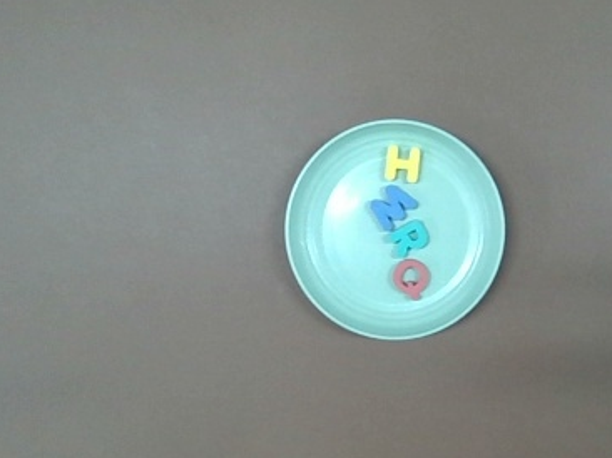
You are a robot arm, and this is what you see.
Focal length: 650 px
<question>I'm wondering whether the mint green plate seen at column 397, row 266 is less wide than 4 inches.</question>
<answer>no</answer>
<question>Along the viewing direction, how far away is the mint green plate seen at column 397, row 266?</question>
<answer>61.1 centimeters</answer>
